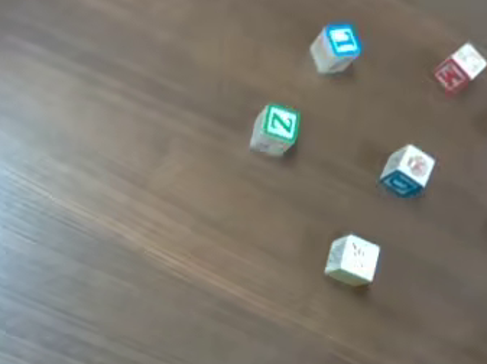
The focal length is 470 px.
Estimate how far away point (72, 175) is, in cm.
37.2
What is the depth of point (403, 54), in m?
0.48
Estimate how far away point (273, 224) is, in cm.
40.0
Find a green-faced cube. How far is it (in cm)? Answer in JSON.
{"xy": [275, 132], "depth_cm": 38.8}
